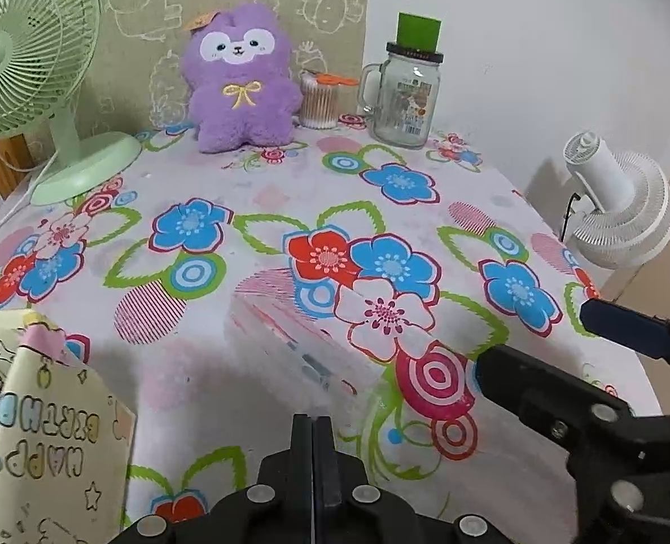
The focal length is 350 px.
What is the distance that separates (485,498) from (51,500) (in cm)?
20.3

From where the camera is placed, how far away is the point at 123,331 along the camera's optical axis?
19.9 cm

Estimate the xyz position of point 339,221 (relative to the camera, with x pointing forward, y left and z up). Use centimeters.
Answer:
(30.2, -0.4, 4.4)

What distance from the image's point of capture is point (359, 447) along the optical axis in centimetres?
16.4

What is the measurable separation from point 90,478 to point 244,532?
9.6 centimetres

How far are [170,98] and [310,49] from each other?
0.22 m

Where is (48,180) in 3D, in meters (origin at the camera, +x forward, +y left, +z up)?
(0.318, 0.352, 0.138)

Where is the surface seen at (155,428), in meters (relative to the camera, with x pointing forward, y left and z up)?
(0.156, 0.098, -0.082)

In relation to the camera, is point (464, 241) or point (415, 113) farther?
point (415, 113)

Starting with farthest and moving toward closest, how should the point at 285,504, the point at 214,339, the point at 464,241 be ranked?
the point at 464,241, the point at 214,339, the point at 285,504

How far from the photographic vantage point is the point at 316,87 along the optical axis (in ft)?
1.39

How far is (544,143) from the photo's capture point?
63.9 centimetres

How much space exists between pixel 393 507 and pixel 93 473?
12.3cm

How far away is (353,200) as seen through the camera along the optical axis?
330 millimetres

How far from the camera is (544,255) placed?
0.32 m

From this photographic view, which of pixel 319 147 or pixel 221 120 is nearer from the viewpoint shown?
pixel 221 120

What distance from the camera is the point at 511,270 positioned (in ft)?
0.94

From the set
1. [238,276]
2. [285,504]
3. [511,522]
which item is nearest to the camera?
[285,504]

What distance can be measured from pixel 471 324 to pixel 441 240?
94mm

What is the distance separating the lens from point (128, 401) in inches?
6.48

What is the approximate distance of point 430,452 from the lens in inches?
6.46

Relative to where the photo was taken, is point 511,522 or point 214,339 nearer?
point 511,522
